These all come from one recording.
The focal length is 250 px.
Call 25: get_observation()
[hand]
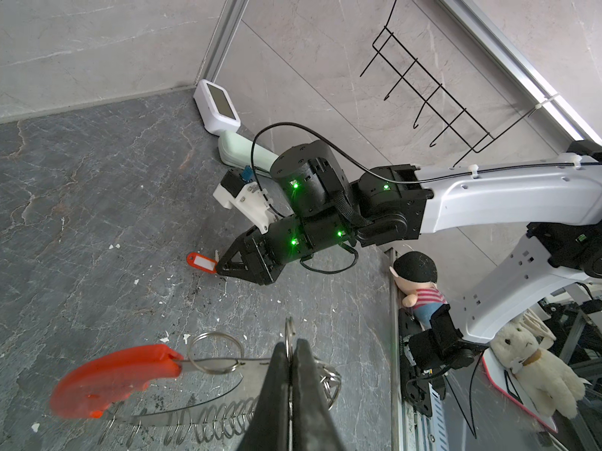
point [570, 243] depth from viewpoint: 315 mm
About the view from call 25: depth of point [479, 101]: 562 mm
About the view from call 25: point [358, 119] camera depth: 648 mm
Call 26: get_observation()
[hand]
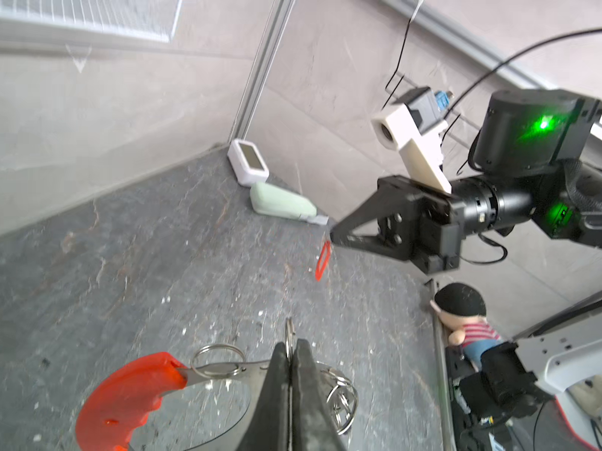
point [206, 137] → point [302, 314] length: 480 mm
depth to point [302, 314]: 475 mm
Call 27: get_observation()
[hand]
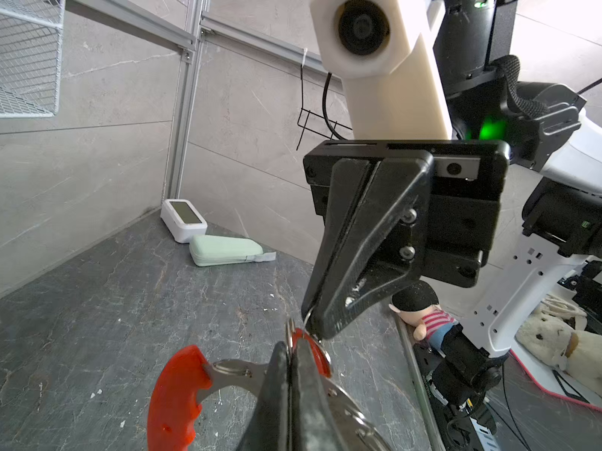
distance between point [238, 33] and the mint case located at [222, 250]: 488 mm
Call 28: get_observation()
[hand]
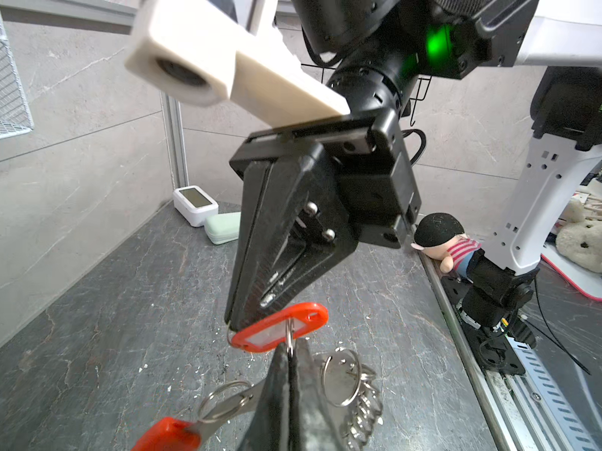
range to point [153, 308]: 444 mm
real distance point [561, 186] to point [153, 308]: 630 mm
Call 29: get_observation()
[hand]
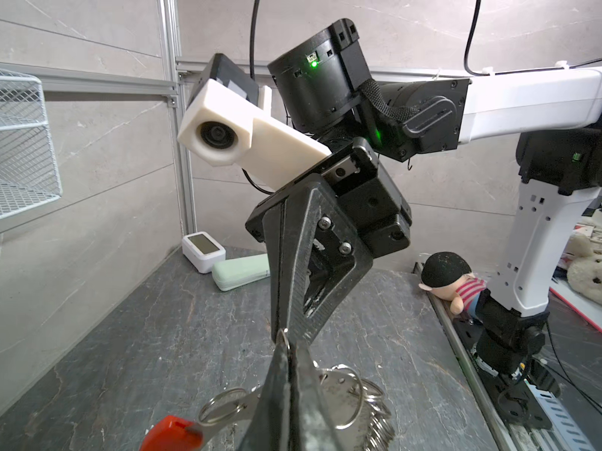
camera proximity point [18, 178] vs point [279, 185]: Point [279, 185]
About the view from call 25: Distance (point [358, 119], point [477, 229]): 439 mm
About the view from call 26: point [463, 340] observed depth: 599 mm
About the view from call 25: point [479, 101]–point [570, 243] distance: 378 mm
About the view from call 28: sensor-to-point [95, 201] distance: 503 mm
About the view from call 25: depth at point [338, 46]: 583 mm
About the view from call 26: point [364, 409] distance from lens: 415 mm
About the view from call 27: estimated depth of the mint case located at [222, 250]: 594 mm
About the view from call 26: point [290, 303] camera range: 477 mm
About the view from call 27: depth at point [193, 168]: 745 mm
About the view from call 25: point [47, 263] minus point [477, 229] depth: -452 mm
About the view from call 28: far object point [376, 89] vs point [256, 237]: Point [376, 89]
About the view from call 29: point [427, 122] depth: 215 mm
